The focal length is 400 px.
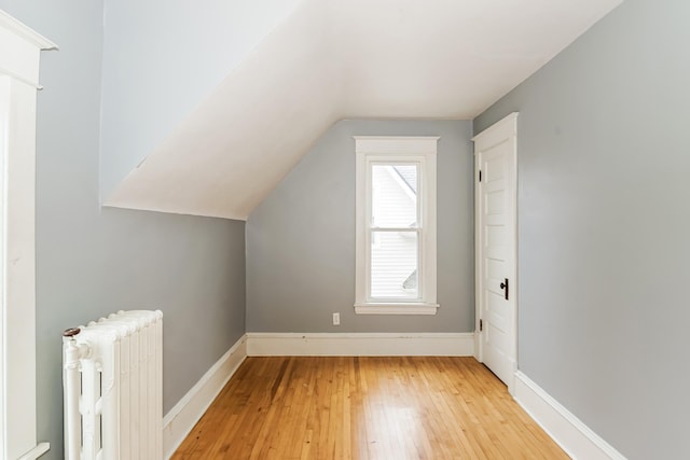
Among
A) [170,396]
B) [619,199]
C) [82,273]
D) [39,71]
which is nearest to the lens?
[39,71]

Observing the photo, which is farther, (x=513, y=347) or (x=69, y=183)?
(x=513, y=347)

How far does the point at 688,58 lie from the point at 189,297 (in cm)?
296

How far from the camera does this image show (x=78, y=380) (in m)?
1.41

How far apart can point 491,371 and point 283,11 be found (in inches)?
138

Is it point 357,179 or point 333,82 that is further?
point 357,179

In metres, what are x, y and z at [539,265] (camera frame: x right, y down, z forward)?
(1.38, 0.25, 2.87)

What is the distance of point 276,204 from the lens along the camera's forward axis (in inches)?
170

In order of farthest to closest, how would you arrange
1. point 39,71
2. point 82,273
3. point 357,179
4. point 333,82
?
point 357,179, point 333,82, point 82,273, point 39,71

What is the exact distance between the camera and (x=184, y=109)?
5.95 ft

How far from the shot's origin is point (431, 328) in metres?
4.32

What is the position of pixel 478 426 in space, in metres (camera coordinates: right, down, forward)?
(0.92, 1.35, 2.79)

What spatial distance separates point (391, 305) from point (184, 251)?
7.71 feet

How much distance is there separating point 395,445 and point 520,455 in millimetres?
749

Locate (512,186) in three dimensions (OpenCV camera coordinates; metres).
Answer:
(1.37, -0.35, 3.29)

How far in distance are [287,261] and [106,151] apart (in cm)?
268

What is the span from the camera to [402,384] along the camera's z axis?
3.53 m

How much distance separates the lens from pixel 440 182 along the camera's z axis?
14.2ft

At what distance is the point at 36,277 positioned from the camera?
4.52 feet

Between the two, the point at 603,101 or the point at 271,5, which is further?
the point at 603,101

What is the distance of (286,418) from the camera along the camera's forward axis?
286 cm

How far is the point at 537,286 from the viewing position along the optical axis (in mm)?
2902

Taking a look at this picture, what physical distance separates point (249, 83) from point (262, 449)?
2.11 meters
